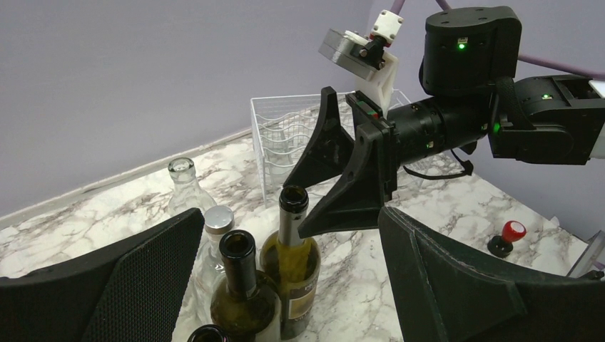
Q: Suppose the picture were reflected as in a mirror. Where would the gripper sit relative to the silver cap @ x=219, y=217, right or left?
A: left
Q: Scanning the photo from top to bottom, do you reach the bottle @ x=246, y=304 before the silver cap @ x=219, y=217?
A: no
Q: If rows were numbered upward starting from the bottom edge, which of the bottle @ x=246, y=304 or the silver cap @ x=219, y=217 would be in a lower-numbered row?
A: the bottle
